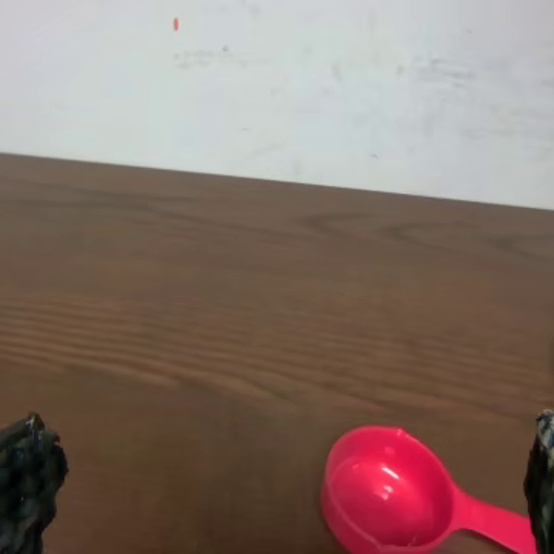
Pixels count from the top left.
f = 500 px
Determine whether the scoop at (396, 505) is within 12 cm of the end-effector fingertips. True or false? False
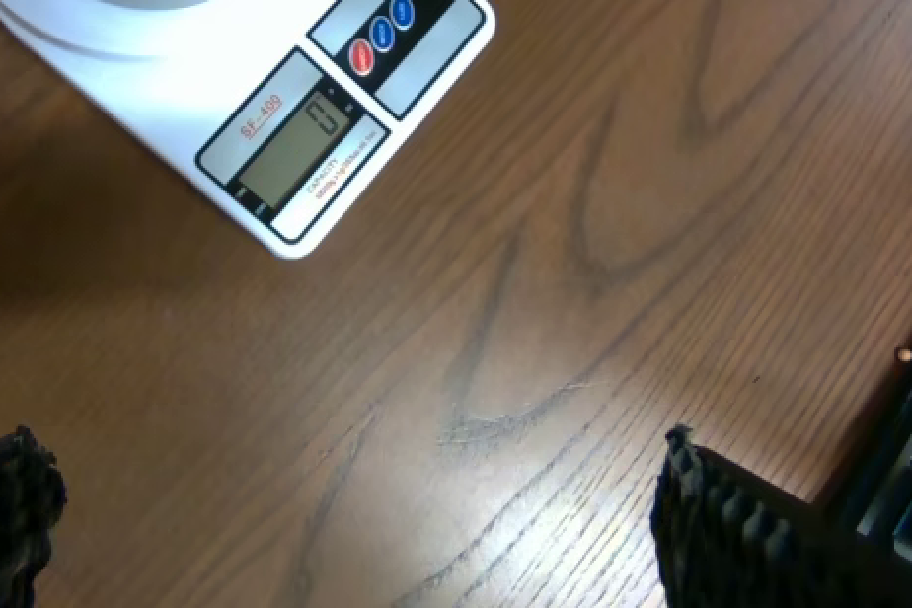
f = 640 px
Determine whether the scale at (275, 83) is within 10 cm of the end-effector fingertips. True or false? False
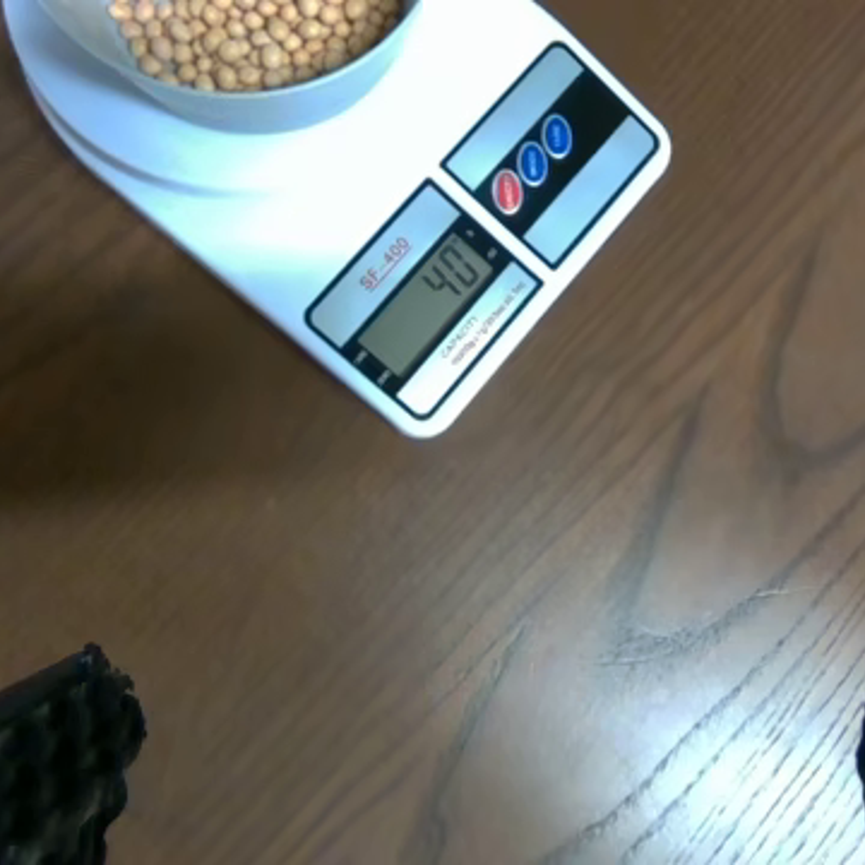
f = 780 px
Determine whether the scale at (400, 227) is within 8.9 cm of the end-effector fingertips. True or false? False
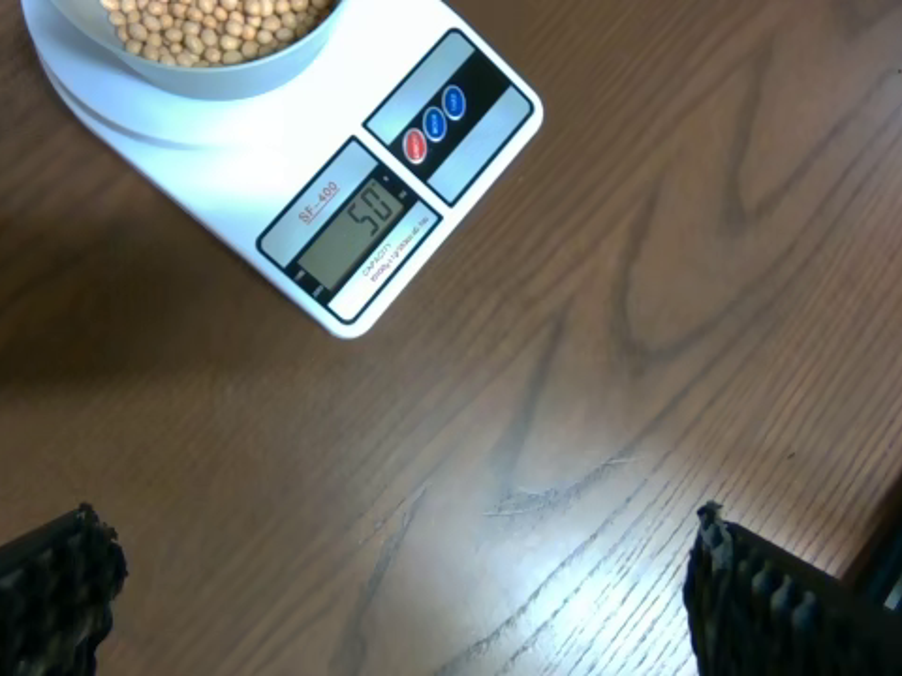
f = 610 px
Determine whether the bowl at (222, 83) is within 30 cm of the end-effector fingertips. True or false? True
